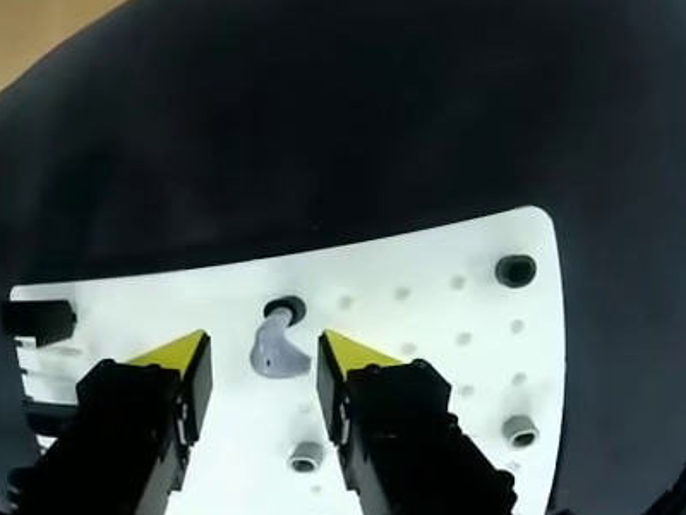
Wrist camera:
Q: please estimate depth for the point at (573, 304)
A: 12.0 centimetres.
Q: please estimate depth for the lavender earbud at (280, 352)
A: 10.0 centimetres.
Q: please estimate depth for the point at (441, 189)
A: 12.9 centimetres.
